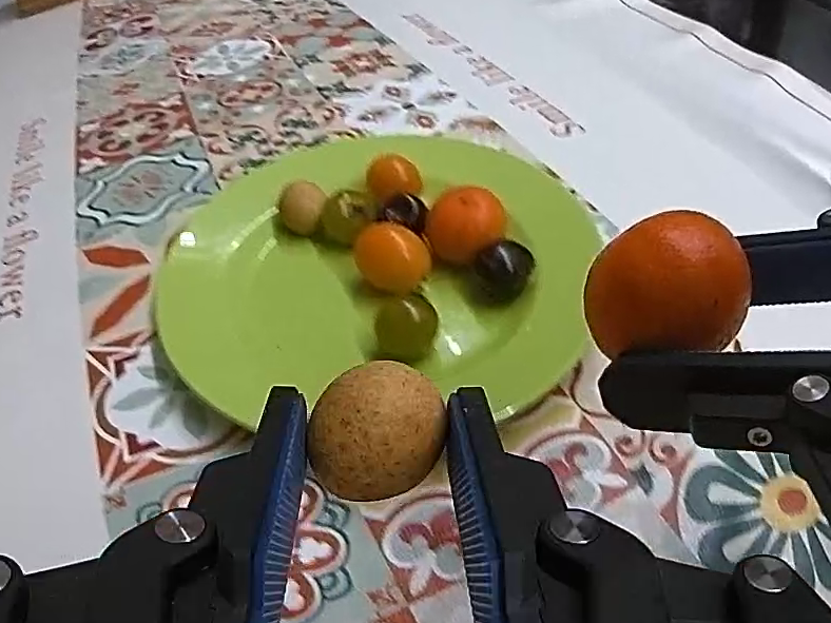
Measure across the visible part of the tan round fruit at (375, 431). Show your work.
Physical size ≈ 2.6 cm
Endpoints: (375, 362), (375, 500)
Size in the image = 500 - 362 = 138 px
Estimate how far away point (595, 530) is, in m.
0.075
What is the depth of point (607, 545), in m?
0.073
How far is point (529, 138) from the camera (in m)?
0.423
